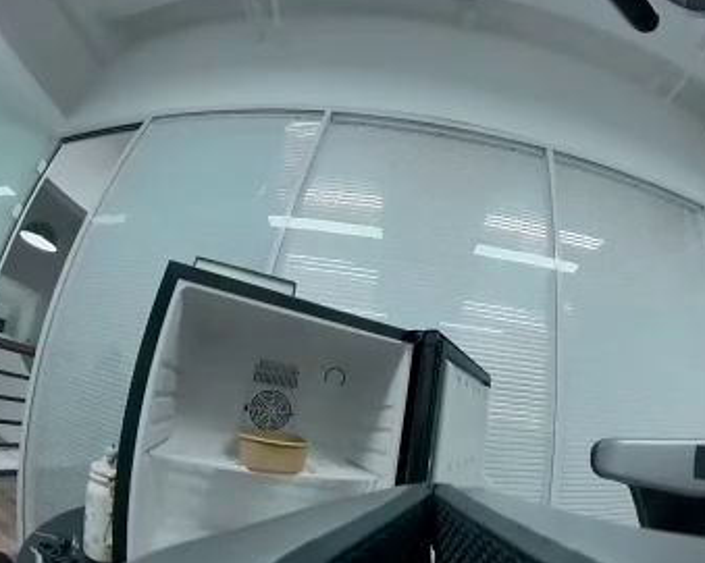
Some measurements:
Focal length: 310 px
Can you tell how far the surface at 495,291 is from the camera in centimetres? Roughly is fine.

Close to 108 centimeters.

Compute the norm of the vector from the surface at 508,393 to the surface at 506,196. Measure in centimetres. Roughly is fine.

About 84 centimeters, straight-line.

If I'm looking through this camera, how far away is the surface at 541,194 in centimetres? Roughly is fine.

The surface at 541,194 sits about 124 centimeters away.

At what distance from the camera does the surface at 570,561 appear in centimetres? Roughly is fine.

It's 4 centimeters away.

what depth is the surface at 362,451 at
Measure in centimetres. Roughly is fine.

About 55 centimeters.

